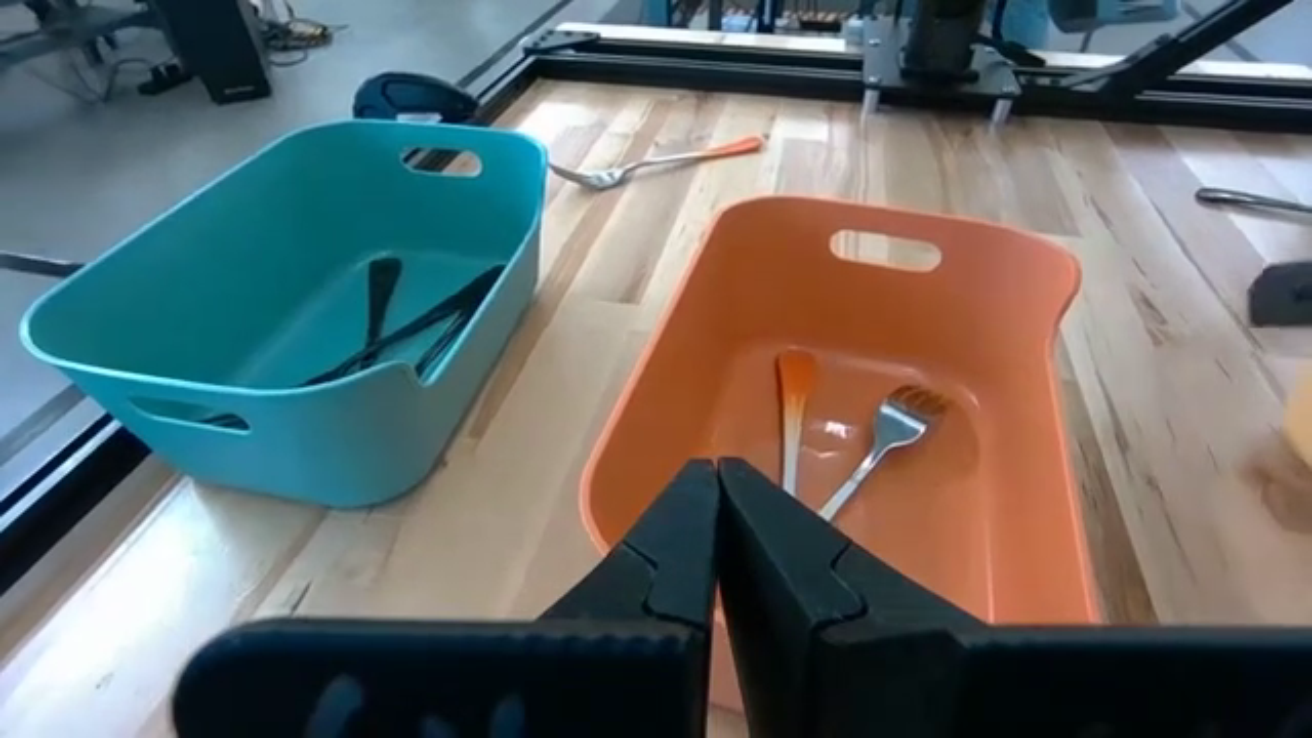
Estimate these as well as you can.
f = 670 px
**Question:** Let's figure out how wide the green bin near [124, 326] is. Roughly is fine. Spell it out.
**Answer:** twenty-one centimetres

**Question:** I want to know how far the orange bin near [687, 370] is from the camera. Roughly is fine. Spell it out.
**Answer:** twenty-six centimetres

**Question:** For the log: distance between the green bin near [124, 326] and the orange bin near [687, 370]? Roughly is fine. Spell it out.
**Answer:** twenty-three centimetres

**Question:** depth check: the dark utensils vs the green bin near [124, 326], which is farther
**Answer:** the dark utensils

